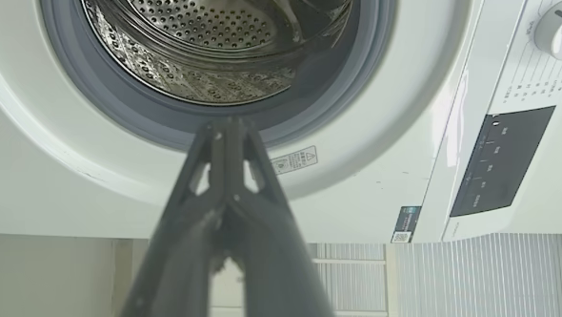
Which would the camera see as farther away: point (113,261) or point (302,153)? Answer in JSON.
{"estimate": "point (113,261)"}
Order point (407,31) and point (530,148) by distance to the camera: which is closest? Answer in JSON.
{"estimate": "point (407,31)"}
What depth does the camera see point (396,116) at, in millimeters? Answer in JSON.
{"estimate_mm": 521}
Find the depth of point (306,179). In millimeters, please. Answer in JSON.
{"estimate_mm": 577}
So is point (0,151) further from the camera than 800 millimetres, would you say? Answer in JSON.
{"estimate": false}
